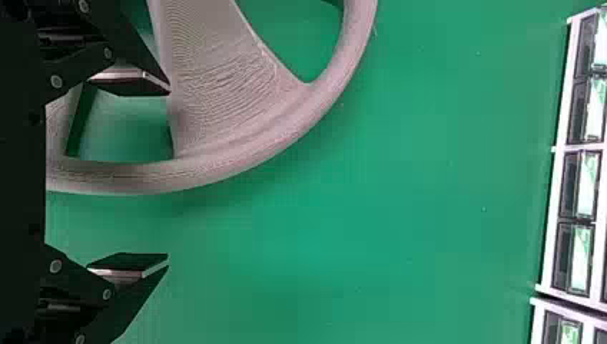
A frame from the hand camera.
Q1. How far would I have to move to get from point column 385, row 138 to point column 235, row 281 in a straight line?
1. 7 inches
2. 5 inches
A1. 1.

Q2. Determine the distance from point column 73, row 135 to point column 493, row 185.
1. 31 inches
2. 65 inches
3. 14 inches
4. 138 inches
A2. 3.

Q3. What's the distance to point column 73, row 135 from the camera position?
1. 12 inches
2. 5 inches
3. 20 inches
4. 7 inches
A3. 4.

Q4. how far away is point column 394, row 26 from the camera in this shot
1. 16 inches
2. 11 inches
3. 36 inches
4. 24 inches
A4. 2.

